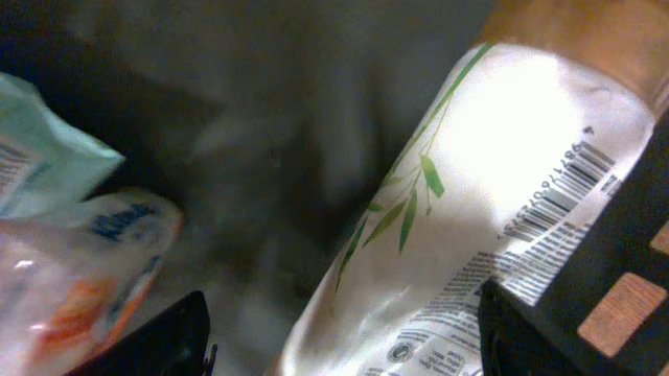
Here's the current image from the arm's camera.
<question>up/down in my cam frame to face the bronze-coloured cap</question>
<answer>Up</answer>
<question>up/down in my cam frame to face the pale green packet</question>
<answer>Up</answer>
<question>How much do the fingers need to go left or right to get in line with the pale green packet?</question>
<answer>7.1 cm to the left</answer>
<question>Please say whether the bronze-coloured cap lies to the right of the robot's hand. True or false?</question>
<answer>True</answer>
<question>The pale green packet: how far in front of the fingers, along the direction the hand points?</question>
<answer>1.0 cm</answer>
